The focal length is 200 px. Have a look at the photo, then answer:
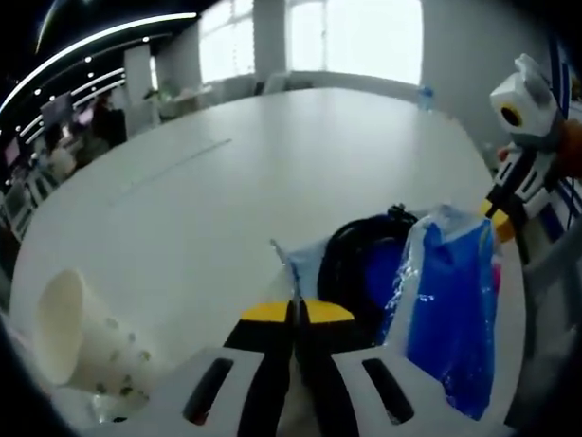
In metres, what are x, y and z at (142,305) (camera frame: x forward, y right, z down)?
(0.125, -0.127, 0.075)

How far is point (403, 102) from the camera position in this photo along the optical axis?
1128 mm

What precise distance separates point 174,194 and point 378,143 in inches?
15.43

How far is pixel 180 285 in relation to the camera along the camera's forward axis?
5.69 inches

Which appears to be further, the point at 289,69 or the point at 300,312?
the point at 289,69

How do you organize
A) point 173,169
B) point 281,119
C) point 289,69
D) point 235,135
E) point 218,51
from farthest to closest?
point 218,51 → point 289,69 → point 281,119 → point 235,135 → point 173,169

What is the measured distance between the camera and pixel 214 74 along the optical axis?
3.014 metres

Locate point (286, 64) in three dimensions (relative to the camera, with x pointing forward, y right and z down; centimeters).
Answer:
(216.9, -7.1, -209.4)

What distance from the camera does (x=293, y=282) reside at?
0.125m

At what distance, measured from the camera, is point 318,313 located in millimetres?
90

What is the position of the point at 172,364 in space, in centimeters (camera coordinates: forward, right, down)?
(9.3, -8.2, 10.1)

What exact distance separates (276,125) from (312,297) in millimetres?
465

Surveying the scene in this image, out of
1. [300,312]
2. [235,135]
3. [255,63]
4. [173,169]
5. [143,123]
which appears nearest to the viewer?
[300,312]

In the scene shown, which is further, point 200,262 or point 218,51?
point 218,51

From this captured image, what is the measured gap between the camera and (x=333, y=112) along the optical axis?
615mm

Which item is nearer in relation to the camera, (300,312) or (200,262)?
(300,312)

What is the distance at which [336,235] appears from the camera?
0.151 m

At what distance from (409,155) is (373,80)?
208.2 centimetres

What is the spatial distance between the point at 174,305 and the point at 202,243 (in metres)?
0.069

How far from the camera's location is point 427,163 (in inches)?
12.37

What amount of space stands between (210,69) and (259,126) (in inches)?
158.41

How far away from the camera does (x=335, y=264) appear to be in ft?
0.443

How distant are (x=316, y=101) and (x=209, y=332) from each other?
0.935 m
